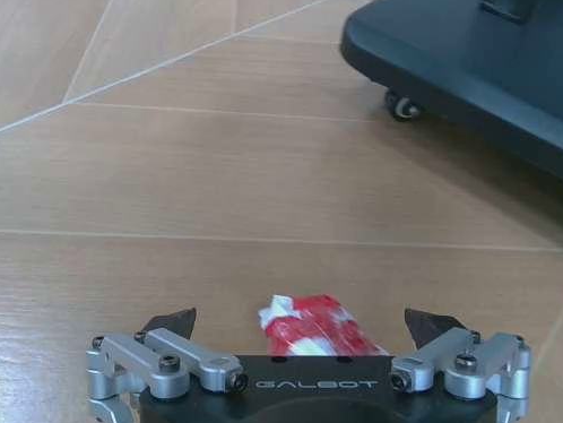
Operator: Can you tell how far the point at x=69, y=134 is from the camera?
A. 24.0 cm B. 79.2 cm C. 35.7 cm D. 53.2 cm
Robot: C
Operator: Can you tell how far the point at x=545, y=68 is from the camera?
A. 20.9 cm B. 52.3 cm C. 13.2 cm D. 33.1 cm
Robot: D
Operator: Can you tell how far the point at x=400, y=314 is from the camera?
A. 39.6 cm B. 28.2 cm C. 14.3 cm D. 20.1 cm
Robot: B
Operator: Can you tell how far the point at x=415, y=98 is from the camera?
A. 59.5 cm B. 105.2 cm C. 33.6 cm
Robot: C
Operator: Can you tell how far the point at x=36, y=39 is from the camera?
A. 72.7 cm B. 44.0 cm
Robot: B
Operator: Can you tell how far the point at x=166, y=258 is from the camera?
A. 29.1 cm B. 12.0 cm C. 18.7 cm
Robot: A
